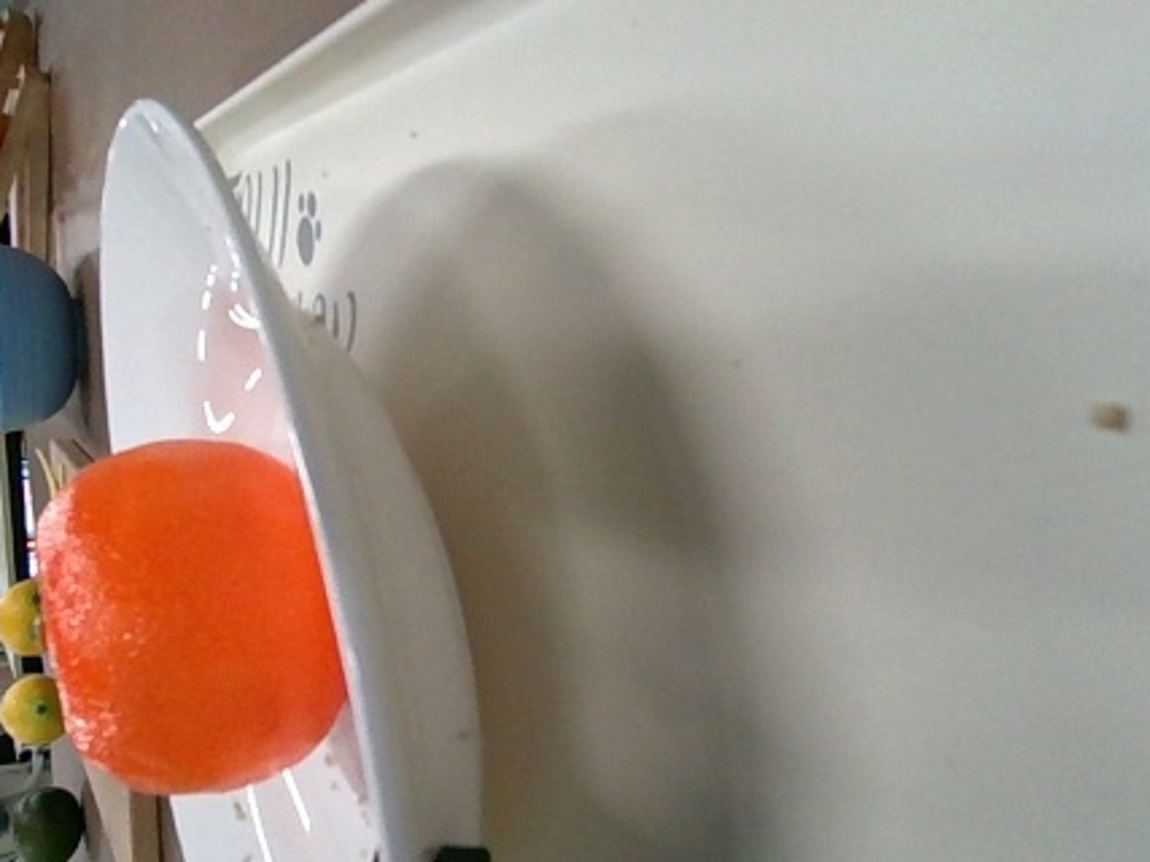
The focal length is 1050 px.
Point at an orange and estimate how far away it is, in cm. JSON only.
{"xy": [195, 664], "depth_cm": 17.6}
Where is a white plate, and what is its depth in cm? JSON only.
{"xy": [214, 354], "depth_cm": 23.6}
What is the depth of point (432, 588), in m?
0.166
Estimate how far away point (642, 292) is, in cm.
14.9
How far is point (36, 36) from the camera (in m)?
0.830
